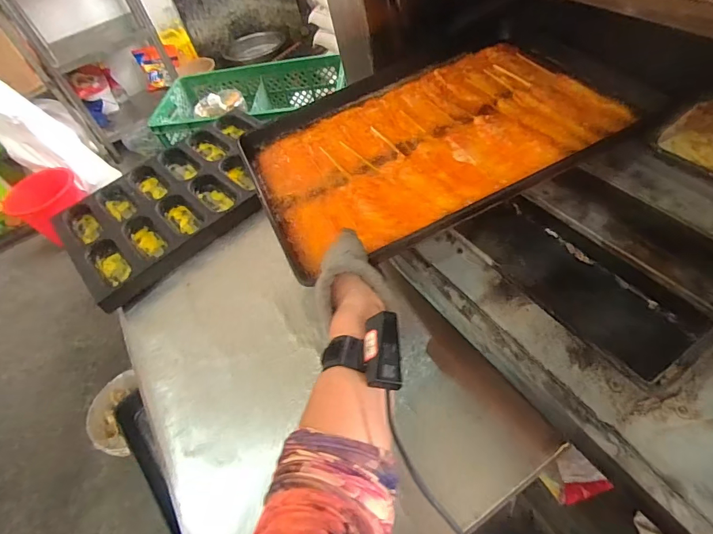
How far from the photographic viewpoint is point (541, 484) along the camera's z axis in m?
1.054

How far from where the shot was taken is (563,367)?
18.32 inches

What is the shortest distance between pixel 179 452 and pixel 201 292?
332 millimetres

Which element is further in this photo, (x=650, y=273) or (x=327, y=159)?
(x=327, y=159)

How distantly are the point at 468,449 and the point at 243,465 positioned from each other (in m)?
0.356

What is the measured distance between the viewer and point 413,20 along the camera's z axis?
0.847 m

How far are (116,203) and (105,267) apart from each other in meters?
0.244

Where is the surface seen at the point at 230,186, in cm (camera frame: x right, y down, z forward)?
(-31.8, -20.5, 106.3)

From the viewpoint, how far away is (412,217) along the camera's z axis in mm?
609

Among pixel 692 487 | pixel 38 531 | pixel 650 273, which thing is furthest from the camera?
pixel 38 531

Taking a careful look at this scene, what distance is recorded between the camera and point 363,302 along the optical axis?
46.7 centimetres

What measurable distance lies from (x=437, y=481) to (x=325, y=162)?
54.3cm

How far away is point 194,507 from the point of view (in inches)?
25.50

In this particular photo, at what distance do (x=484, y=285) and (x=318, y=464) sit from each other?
31.4 cm

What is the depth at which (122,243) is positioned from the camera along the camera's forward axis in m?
0.993

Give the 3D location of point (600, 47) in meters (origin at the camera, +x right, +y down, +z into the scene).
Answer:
(0.462, -0.415, 0.794)

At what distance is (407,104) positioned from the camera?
2.599ft

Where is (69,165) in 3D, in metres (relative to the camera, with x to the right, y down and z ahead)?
(-1.563, -0.554, 2.289)

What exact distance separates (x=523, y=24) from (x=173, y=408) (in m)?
0.996

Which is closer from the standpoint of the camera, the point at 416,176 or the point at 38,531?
the point at 416,176

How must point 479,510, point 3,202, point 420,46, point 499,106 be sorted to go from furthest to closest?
1. point 3,202
2. point 420,46
3. point 499,106
4. point 479,510

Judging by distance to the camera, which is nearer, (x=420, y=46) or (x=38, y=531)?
(x=420, y=46)

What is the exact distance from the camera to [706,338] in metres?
0.463
